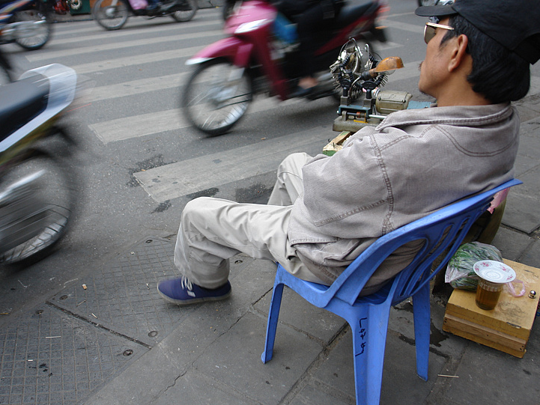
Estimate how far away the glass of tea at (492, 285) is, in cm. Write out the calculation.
Opposite edges: (489, 259), (489, 310)
Physical size ≈ 19.4 cm
Size in the image = 310 - 259 = 51 px
Focal length ≈ 490 px
Depth = focal length · physical size / size in the image = 490 · 19.4 / 51 = 186.4 cm
